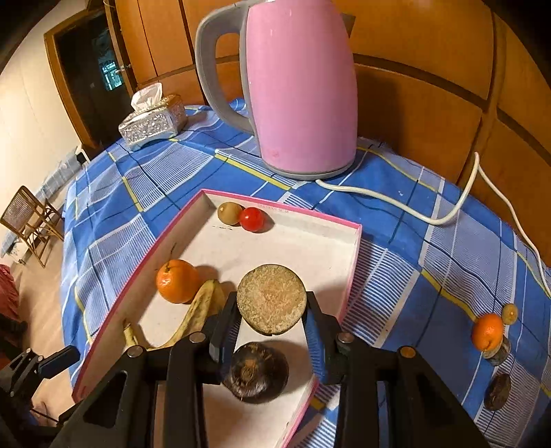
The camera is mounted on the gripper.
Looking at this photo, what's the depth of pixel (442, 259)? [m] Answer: 0.177
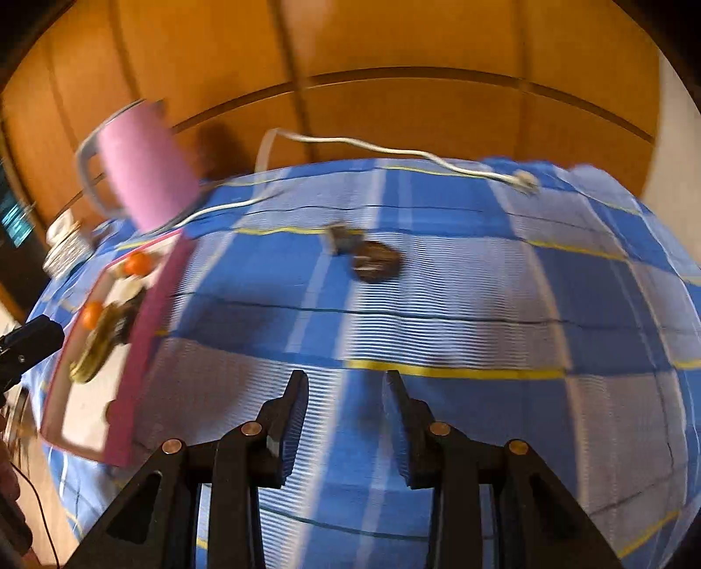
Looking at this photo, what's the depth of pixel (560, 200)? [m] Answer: 0.281
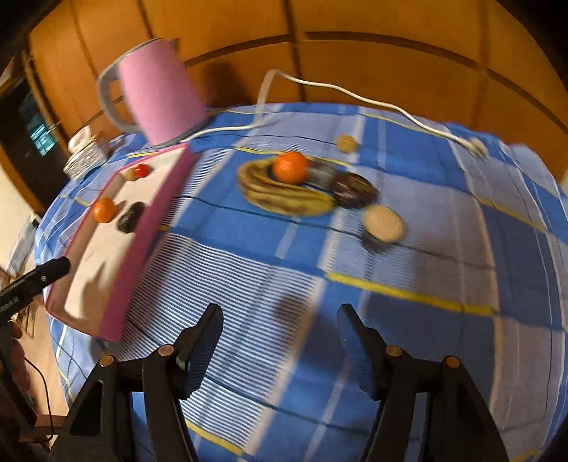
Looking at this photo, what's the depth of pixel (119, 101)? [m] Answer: 0.512
